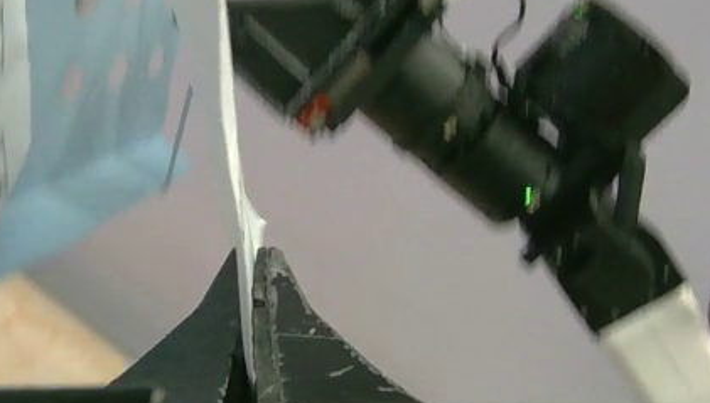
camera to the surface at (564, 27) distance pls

Approx. 37 cm

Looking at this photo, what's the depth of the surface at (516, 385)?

Approx. 87 cm

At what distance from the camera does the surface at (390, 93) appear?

Approx. 37 cm

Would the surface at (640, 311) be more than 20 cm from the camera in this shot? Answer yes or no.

Yes

